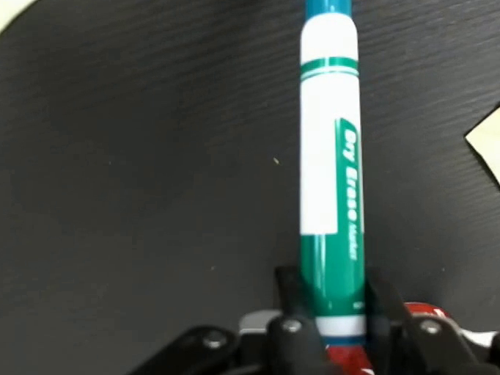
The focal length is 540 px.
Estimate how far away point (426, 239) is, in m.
0.27
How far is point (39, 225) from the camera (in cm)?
22.1
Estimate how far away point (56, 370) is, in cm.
26.4
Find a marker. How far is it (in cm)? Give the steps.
Location: (331, 145)
Edge pixels: (300, 162), (360, 161)
Apparent size = sqrt((360 - 300)^2 + (162 - 161)^2) = 60 px
Physical size ≈ 1.7 cm
Depth = focal length * physical size / apparent size = 540 * 1.7 / 60 = 15.3 cm
